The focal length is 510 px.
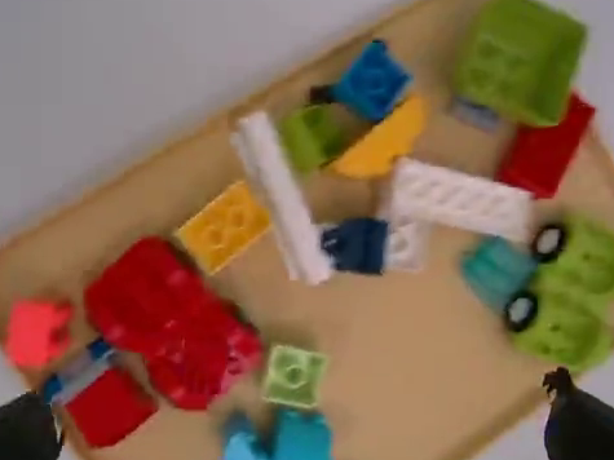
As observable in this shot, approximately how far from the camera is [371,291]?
1.053 ft

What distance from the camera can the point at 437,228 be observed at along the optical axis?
32.7 cm

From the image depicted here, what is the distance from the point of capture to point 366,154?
0.287 m

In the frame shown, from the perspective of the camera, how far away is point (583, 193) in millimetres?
345

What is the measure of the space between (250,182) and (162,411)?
148 millimetres

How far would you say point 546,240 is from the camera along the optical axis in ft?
1.073

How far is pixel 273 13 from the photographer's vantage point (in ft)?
1.025

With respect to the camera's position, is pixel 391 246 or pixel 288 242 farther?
pixel 391 246

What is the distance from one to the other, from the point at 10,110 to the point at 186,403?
19.7 cm

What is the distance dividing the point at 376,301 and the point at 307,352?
60mm

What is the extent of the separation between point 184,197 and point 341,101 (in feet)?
0.361

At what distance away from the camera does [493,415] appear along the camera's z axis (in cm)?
33.7

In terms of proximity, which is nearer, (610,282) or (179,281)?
(179,281)

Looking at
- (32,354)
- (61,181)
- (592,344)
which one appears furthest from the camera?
(592,344)

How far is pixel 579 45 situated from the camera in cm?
29.2

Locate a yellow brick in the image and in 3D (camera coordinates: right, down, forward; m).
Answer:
[224,228], at (-0.046, -0.001, 0.282)

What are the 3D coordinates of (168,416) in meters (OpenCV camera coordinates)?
(-0.083, 0.113, 0.302)

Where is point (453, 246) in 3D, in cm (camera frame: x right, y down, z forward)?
(9.5, 1.1, 32.9)
